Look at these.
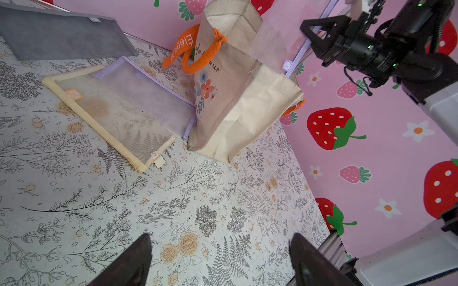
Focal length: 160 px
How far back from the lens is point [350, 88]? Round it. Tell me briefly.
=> Close to 0.63 m.
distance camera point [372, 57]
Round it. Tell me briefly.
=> Roughly 0.29 m from the viewpoint.
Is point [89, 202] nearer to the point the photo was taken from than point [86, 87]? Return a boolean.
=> true
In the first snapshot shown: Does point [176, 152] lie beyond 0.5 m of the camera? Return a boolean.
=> false
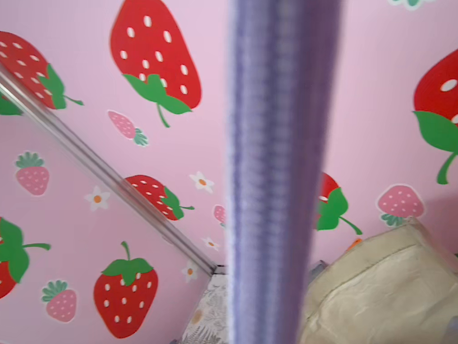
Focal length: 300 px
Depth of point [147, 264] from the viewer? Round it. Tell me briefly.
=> 0.87 m.
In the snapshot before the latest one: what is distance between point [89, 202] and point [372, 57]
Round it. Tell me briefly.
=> About 0.54 m.
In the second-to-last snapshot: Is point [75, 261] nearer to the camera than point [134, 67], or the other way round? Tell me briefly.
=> The nearer one is point [75, 261].
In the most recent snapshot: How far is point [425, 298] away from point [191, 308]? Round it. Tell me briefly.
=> approx 0.72 m
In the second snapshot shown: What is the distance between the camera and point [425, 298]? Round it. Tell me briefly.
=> That's 0.34 m.
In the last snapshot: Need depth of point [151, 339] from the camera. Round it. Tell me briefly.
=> Its depth is about 0.83 m.
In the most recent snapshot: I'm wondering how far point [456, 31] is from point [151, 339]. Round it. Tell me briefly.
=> About 0.89 m.
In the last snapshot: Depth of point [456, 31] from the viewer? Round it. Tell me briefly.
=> Its depth is about 0.27 m.
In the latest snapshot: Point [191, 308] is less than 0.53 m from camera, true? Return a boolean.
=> false
